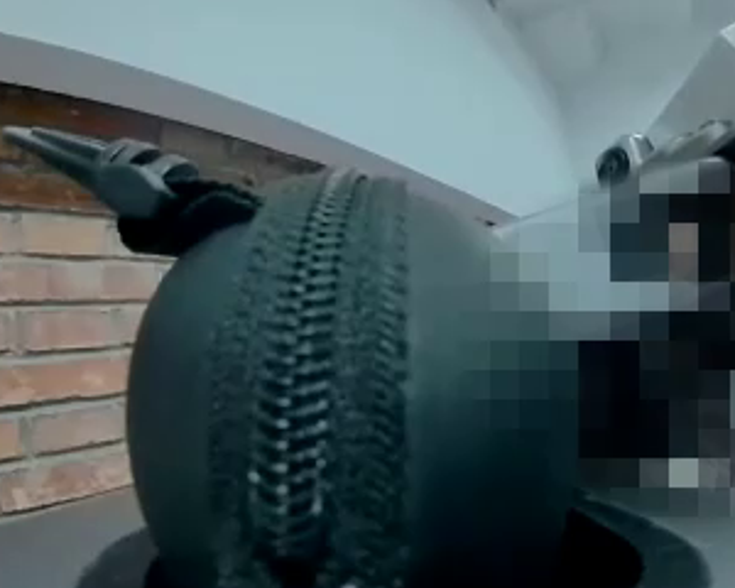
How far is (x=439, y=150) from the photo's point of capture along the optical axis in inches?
33.63

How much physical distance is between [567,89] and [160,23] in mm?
2794

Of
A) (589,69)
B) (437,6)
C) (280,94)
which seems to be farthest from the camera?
(589,69)

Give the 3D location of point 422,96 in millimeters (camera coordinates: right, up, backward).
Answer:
(131, 483, -832)

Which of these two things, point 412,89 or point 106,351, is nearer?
point 106,351

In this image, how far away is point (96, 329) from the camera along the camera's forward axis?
41.1 cm

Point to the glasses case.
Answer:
[344,432]

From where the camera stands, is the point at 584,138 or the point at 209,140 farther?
the point at 584,138

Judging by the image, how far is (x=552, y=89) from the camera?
7.349ft

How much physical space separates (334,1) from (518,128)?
1044 mm

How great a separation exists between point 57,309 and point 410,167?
2.154ft

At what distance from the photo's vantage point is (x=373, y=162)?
0.708 metres

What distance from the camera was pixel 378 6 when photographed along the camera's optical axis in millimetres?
746

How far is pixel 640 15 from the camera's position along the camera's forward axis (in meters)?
1.536

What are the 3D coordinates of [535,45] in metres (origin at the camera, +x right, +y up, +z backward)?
(1.032, 1.555, -1.906)

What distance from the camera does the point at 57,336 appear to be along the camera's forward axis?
0.375m

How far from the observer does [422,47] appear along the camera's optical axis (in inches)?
34.56

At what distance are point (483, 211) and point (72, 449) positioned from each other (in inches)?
44.60
